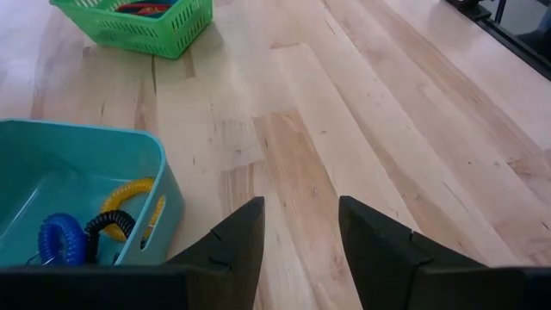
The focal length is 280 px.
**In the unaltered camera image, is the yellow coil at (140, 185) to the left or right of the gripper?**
left

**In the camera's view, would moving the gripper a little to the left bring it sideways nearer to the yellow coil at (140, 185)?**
yes

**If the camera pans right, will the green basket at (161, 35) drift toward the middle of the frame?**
no

